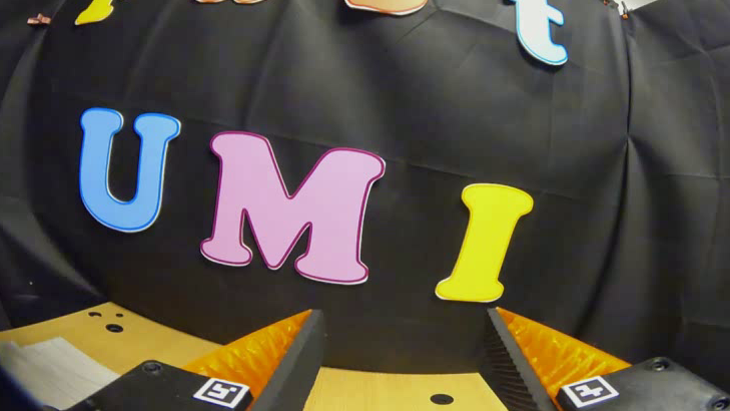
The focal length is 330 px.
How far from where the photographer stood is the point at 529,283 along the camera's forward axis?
2.275 ft

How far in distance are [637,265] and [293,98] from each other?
1.00 meters

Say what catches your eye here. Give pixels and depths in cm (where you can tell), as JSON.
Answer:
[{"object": "white cloth", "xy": [50, 370]}, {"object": "table", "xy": [396, 405], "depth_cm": 58.1}]

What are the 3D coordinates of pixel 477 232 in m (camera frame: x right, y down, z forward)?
(0.240, 0.069, 0.661)

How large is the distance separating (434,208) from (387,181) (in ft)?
0.39

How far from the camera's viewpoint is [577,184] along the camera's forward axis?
68.2 centimetres

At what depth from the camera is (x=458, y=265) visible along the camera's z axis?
2.206 ft

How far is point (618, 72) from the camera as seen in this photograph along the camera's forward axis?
69.3cm

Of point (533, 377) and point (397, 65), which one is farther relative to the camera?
point (397, 65)

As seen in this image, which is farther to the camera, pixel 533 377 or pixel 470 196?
pixel 470 196

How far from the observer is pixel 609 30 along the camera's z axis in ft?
2.27

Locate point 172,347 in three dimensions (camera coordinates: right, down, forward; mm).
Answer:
(-483, 411, 617)

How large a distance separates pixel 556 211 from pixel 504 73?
1.312 ft

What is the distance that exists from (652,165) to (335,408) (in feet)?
3.42

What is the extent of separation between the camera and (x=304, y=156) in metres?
0.63

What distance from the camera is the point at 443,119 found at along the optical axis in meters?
0.64

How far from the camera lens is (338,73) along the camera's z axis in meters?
0.62
